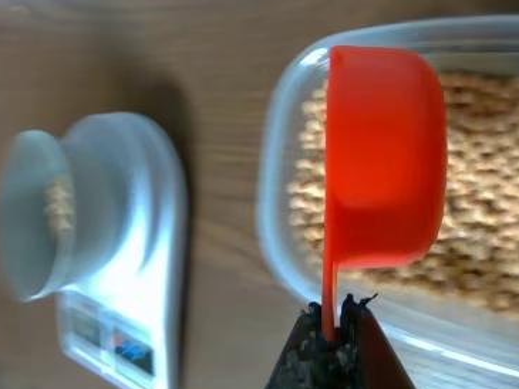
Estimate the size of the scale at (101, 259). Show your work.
Physical size ≈ 22.3 cm
Opposite edges: (93, 115), (93, 371)
Size in the image = 371 - 115 = 256 px
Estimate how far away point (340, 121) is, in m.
0.10
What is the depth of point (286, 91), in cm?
20.6
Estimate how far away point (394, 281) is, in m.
0.19
